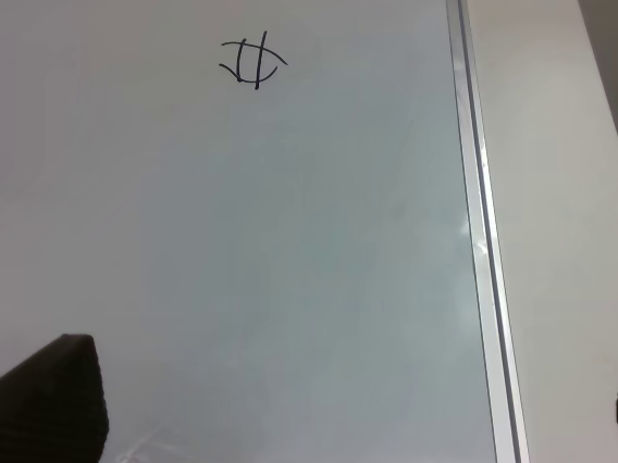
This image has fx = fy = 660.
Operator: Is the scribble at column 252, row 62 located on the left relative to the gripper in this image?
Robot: Yes.
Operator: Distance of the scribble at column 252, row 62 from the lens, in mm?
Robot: Approximately 527 millimetres.
